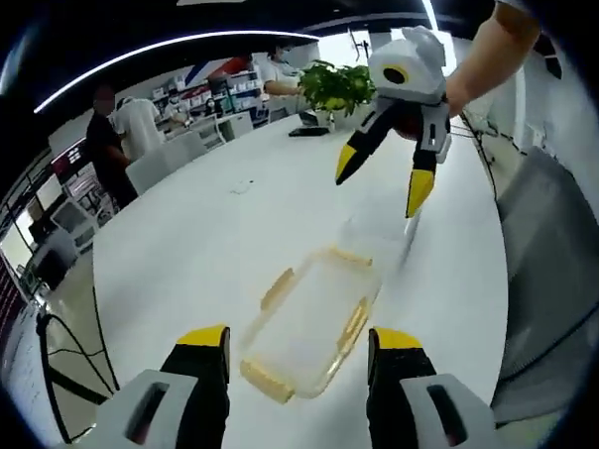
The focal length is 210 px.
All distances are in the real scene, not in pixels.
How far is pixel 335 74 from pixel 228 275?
0.84 meters

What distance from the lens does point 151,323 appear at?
0.24 metres

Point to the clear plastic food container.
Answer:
(308,319)

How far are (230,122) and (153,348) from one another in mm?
3470

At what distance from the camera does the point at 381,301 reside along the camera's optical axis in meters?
0.22

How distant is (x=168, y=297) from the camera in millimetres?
280

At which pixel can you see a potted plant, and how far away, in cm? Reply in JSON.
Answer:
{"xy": [335, 84], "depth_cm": 71.2}

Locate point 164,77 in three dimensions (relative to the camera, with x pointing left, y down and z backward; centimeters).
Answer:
(351.2, -387.6, -358.1)

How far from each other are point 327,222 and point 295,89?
1411mm

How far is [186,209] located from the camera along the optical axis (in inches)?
20.05

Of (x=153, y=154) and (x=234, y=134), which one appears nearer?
(x=153, y=154)

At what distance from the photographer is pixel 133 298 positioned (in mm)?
286

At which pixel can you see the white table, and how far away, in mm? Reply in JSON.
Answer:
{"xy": [214, 225], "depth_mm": 414}

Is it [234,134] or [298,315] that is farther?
[234,134]

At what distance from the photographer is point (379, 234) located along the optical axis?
310mm

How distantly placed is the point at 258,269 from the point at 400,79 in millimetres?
302

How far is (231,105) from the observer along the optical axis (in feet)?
12.98

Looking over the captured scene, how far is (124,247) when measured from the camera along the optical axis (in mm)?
441

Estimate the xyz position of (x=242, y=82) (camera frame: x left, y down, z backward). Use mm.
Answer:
(1429, -3583, -4262)

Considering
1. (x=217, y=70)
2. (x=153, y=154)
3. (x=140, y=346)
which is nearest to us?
(x=140, y=346)
